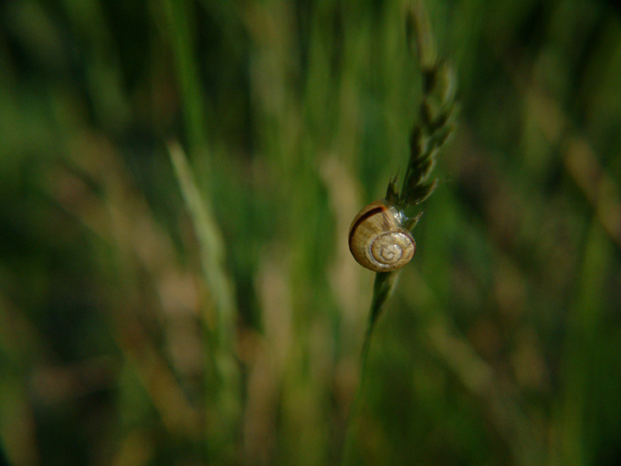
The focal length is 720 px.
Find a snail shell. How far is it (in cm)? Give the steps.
Position in the image: (381, 238)
Edge pixels: (366, 206), (394, 269)
Size in the image = sqrt((394 - 366)**2 + (269 - 206)**2) = 69 px
Actual size ~ 1.2 cm
Distance from the camera = focal length * actual size / size in the image = 720 * 1.2 / 69 = 12.5 cm
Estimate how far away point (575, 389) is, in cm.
15.1
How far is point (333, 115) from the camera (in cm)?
16.6
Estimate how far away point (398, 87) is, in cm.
16.0
